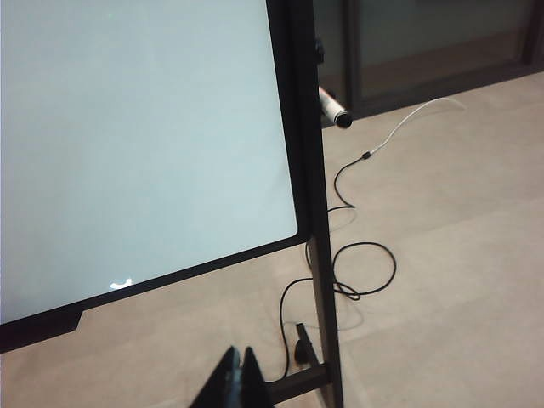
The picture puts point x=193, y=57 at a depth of 337 millimetres.
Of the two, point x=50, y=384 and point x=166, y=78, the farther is point x=50, y=384.
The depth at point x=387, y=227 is 1428 millimetres.
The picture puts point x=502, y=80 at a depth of 2199 millimetres.
